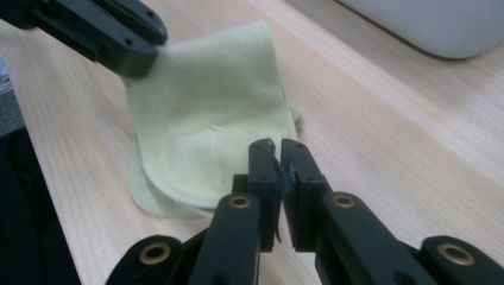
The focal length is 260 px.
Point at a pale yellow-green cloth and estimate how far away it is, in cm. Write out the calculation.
Location: (208, 106)
Endpoints: (137, 143), (286, 103)
Apparent size = √((286 − 137)² + (143 − 103)²) = 154 px
Actual size ≈ 8.2 cm
Distance from the camera = focal length × actual size ÷ apparent size = 260 × 8.2 ÷ 154 = 13.8 cm
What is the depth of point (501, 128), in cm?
14.9
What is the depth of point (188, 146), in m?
0.129
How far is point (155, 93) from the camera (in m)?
0.132
